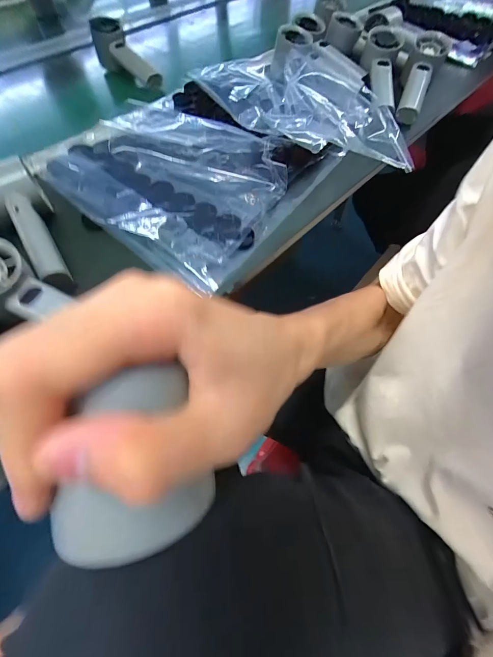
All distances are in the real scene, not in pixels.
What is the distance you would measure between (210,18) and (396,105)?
0.649 metres

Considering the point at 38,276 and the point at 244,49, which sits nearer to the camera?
the point at 38,276

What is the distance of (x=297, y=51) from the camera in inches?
17.20

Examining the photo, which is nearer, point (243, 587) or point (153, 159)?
point (243, 587)

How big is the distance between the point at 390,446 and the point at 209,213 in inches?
12.19

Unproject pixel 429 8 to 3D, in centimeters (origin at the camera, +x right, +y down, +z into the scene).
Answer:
(38.8, -67.9, 61.3)

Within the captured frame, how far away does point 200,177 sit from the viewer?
0.357 m

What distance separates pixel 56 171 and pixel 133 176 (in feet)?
0.302

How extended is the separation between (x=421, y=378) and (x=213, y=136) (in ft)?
1.170

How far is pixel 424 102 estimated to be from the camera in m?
0.463

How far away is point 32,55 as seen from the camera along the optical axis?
761 millimetres

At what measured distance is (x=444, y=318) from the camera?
24.0cm

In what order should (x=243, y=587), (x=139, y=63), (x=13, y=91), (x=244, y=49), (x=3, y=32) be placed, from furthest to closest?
1. (x=244, y=49)
2. (x=13, y=91)
3. (x=3, y=32)
4. (x=139, y=63)
5. (x=243, y=587)

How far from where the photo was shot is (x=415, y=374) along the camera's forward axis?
0.270m

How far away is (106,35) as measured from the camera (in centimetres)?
51.9

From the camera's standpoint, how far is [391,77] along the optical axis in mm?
456

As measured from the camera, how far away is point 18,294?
0.794 feet

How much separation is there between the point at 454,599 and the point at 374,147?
48.6cm

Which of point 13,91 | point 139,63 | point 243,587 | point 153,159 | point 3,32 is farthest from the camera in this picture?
point 13,91

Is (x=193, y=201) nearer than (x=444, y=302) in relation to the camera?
No

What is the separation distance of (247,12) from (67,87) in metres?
0.563

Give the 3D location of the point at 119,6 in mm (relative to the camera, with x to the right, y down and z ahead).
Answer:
(-499, -1265, 1134)

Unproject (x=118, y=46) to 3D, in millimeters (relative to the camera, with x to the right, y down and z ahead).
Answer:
(-216, -478, 490)
